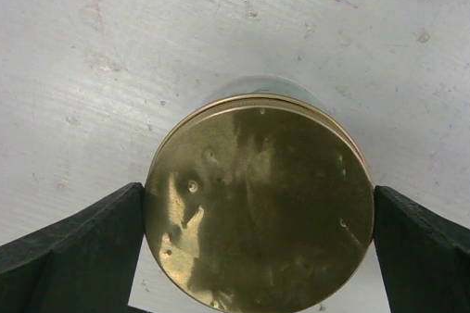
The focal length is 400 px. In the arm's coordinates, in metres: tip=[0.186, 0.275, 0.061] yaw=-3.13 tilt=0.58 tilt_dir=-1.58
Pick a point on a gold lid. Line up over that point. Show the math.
Gold lid: pixel (259, 199)
Going straight down, the gripper lands at: (257, 192)
Gap right in the image: about 0.001 m
Gap up in the image: about 0.004 m
Image right, in the arm's axes = (cos(yaw), sin(yaw)) = (cos(-3.13), sin(-3.13)) = (-1.000, -0.012)
Image up, in the arm's axes = (-sin(yaw), cos(yaw)) = (0.012, -1.000)
Move = gap right * image right + gap up * image up = 0.001 * (-1.000, -0.012) + 0.004 * (0.012, -1.000) = (-0.001, -0.004) m
Target = tip + move = (0.186, 0.275) + (-0.001, -0.004) = (0.185, 0.271) m
Distance to move = sqrt((-0.001)^2 + (-0.004)^2) = 0.004 m
Lined up before moving (within 0.02 m)? 0.004 < 0.02, so yes
